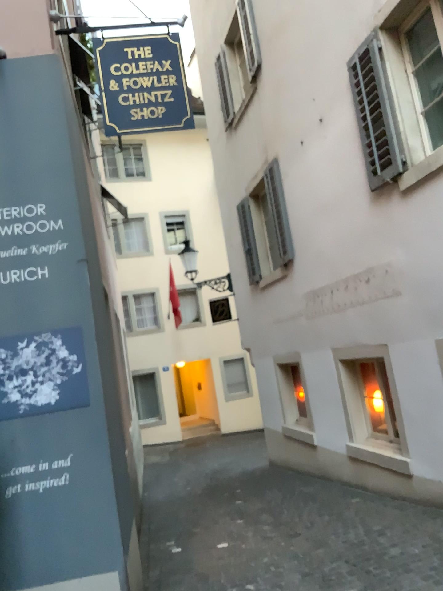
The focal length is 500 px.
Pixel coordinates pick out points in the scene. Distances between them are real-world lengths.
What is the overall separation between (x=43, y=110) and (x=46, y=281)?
120 centimetres

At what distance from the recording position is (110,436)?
332 cm

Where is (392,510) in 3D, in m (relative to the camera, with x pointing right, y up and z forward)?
(1.69, -2.18, 4.89)

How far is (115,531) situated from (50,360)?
1.11 metres

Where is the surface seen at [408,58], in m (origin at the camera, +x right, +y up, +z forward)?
(1.70, 2.09, 4.47)

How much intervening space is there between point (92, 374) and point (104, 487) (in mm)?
688

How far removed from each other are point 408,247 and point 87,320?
2973mm

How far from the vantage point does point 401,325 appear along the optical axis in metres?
4.81

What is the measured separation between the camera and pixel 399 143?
4.52 m

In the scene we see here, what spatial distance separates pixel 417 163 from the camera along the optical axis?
14.3ft

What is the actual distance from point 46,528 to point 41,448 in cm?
46

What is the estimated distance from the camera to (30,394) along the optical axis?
121 inches

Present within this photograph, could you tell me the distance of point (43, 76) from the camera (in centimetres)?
345

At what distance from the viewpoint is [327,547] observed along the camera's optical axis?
13.6ft

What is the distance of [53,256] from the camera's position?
3.25m

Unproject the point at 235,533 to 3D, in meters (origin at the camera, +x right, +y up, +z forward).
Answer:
(0.15, -2.41, 4.89)

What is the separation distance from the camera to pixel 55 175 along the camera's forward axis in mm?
3342
